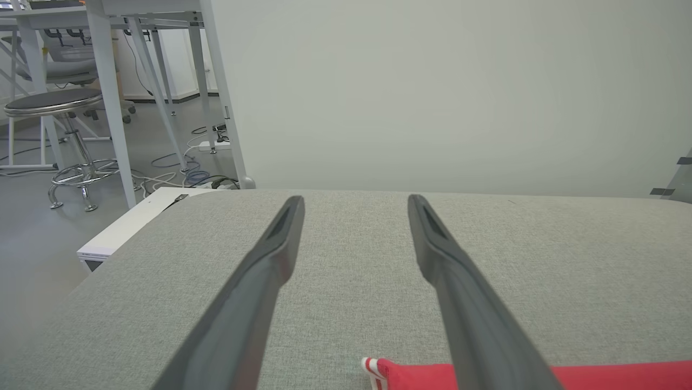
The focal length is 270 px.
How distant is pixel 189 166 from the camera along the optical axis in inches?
58.64

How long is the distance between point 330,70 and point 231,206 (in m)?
0.38

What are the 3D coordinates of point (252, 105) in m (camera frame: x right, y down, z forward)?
(-0.246, -0.210, 0.687)

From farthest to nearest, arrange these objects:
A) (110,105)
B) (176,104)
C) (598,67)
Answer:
(176,104)
(110,105)
(598,67)

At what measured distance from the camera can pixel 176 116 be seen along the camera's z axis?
2.54m

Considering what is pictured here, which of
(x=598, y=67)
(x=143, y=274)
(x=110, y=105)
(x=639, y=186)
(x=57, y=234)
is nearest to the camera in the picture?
(x=143, y=274)

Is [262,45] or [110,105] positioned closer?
[262,45]

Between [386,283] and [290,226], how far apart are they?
0.25m

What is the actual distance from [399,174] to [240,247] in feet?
1.61

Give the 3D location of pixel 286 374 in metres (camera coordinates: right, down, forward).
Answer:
(-0.052, 0.165, 0.224)

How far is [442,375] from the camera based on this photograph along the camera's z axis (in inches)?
8.49

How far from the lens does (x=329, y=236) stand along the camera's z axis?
0.38 m

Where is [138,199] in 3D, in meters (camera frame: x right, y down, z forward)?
(-0.945, 0.065, 1.166)

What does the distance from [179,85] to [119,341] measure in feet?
11.37

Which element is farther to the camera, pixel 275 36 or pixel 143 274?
pixel 275 36

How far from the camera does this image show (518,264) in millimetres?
325

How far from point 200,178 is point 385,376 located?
1390mm

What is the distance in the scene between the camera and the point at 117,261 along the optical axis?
0.36m

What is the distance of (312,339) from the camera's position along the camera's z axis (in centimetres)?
25.0

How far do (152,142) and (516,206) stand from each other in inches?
86.84

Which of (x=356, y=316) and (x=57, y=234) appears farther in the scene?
(x=57, y=234)

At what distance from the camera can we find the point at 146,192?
1.24 meters

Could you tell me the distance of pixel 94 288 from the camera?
310 millimetres
